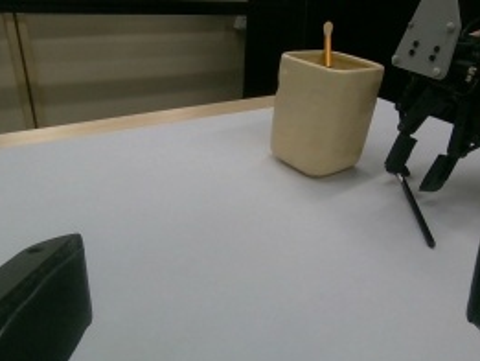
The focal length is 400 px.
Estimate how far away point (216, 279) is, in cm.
27.5
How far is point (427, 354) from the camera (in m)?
0.24
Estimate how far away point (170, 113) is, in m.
0.61
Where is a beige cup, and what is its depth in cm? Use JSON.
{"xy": [326, 96], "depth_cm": 37.0}
